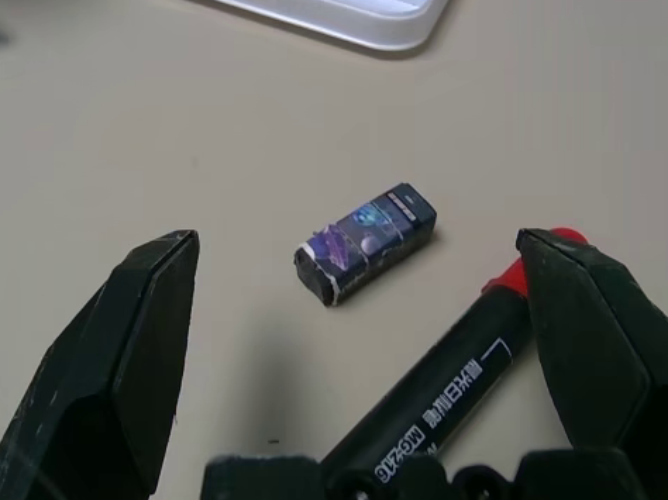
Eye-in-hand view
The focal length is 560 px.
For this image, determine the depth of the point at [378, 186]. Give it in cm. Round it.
19
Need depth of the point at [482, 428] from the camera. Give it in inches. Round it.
6
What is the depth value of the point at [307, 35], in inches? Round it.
9
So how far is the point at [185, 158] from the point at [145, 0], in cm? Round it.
10
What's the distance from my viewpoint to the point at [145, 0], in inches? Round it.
9
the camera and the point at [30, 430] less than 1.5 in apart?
nope
